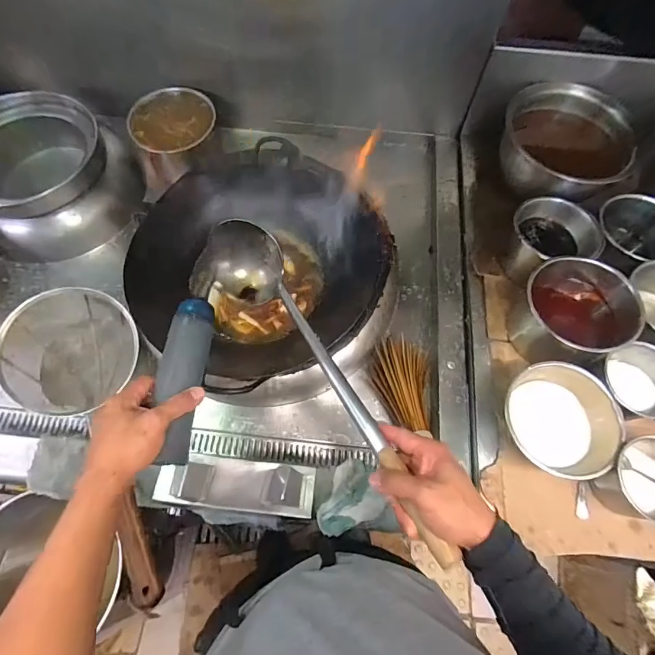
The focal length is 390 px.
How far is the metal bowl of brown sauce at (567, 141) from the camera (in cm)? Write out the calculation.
Opposite edges: (499, 142), (636, 142)
Actual span ≈ 26.5 cm
Span in the image = 636 − 499 = 137 px
Distance from the camera = focal length × actual span / span in the image = 390 × 26.5 / 137 = 75.4 cm
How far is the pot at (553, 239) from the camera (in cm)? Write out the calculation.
Opposite edges: (513, 241), (605, 240)
Actual span ≈ 17.4 cm
Span in the image = √((605 − 513)² + (241 − 240)²) = 92 px
Distance from the camera = focal length × actual span / span in the image = 390 × 17.4 / 92 = 73.8 cm
